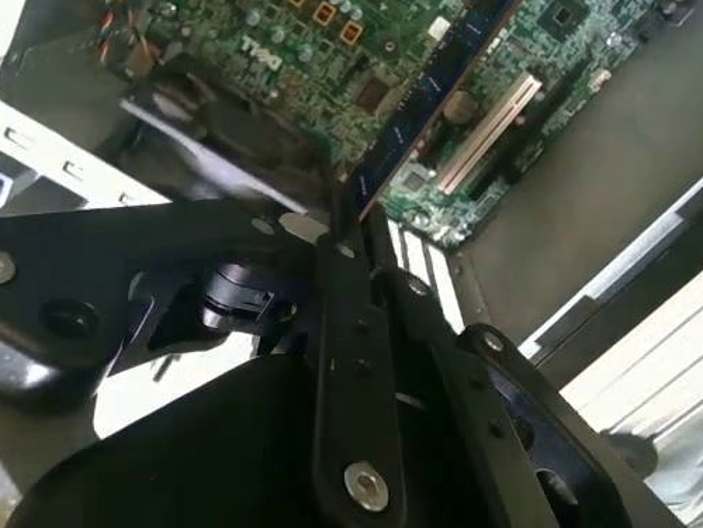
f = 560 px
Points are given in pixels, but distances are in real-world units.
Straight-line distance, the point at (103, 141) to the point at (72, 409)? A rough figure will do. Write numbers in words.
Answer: Sixteen centimetres.
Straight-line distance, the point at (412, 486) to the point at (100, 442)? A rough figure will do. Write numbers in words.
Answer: Four centimetres.
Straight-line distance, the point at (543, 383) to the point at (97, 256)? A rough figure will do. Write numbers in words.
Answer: Eight centimetres.
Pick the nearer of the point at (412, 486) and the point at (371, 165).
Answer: The point at (412, 486).
